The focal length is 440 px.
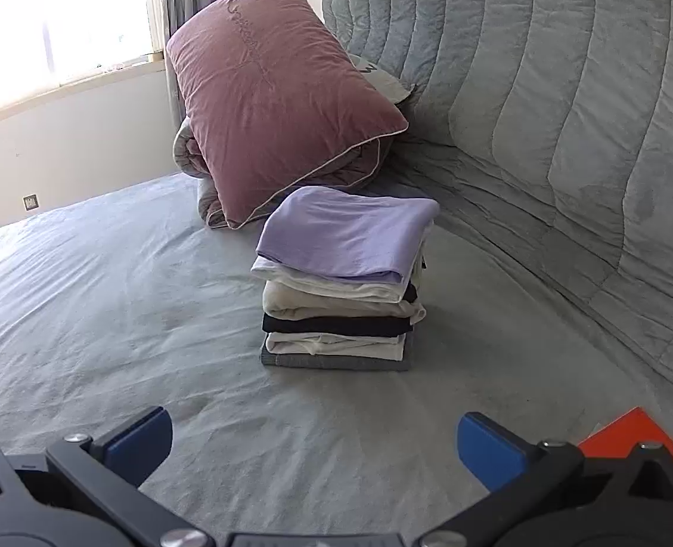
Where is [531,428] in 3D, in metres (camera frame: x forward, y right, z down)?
(0.421, 0.210, 0.161)

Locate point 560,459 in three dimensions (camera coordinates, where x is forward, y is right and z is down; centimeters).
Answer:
(7.8, 4.7, 3.8)

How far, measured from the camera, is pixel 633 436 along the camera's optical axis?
375mm

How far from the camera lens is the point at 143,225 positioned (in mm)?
1103

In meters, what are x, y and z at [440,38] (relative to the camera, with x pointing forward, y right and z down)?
(0.867, 0.234, -0.521)

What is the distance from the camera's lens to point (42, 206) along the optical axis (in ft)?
7.268

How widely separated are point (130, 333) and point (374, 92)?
0.598 metres

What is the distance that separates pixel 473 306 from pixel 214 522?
0.447 m

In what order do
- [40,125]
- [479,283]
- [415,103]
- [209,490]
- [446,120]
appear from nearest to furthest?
1. [209,490]
2. [479,283]
3. [446,120]
4. [415,103]
5. [40,125]

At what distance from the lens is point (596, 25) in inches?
19.70

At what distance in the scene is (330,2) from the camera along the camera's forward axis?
137.6 cm

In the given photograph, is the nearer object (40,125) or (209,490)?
(209,490)

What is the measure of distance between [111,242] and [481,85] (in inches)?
36.17

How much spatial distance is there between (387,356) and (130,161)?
7.588 ft

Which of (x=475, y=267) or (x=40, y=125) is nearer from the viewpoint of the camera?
(x=475, y=267)

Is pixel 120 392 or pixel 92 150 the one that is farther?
pixel 92 150

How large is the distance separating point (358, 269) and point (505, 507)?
15.53 inches

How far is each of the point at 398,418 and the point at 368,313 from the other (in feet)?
0.411

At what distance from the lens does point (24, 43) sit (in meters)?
1.862

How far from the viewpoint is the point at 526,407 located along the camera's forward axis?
0.449 metres

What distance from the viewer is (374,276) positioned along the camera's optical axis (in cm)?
45.7

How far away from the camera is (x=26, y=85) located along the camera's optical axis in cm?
197.6

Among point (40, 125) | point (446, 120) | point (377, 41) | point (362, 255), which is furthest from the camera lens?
point (40, 125)
